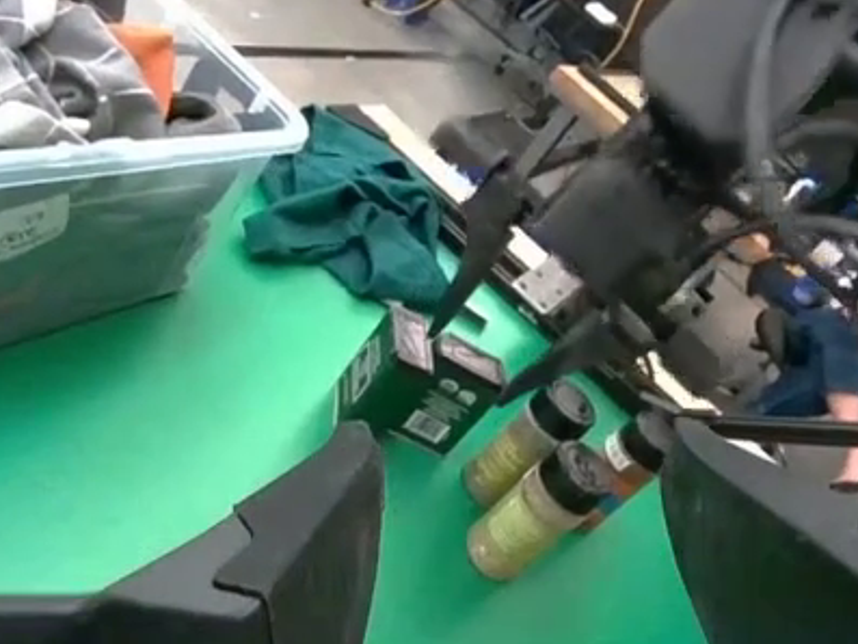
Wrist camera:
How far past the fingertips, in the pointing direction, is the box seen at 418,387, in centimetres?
33.8 cm
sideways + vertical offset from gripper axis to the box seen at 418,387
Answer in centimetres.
3.7 cm left and 13.8 cm down
